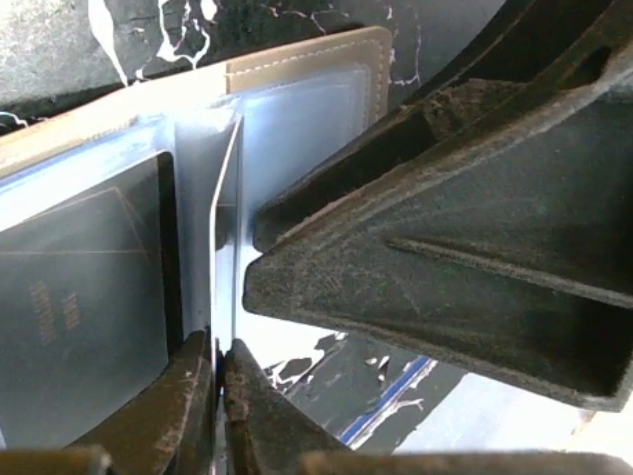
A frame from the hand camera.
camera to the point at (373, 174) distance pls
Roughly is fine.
162 millimeters, roughly.
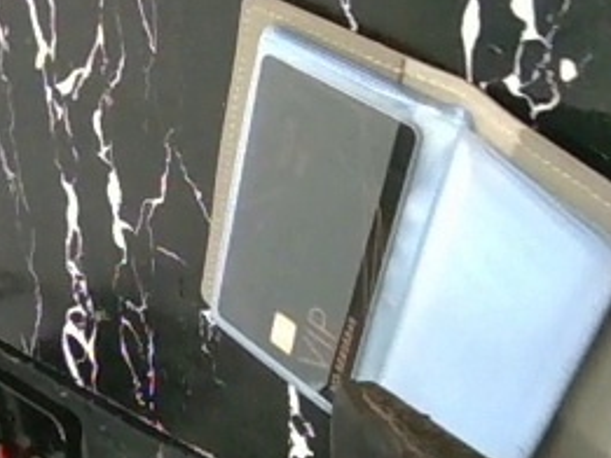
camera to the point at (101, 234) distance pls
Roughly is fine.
385 millimeters, roughly.
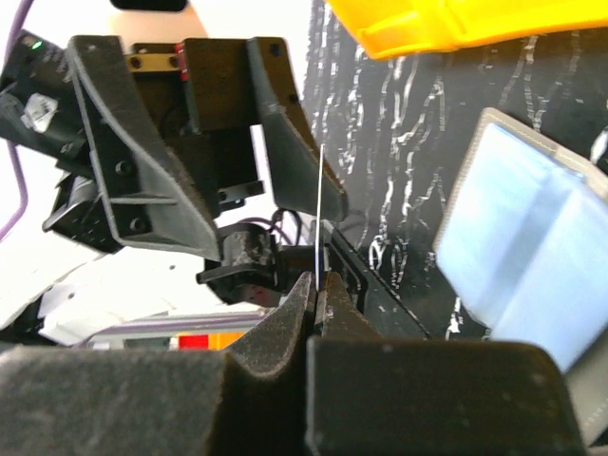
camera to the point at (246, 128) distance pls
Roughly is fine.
257 millimeters, roughly.
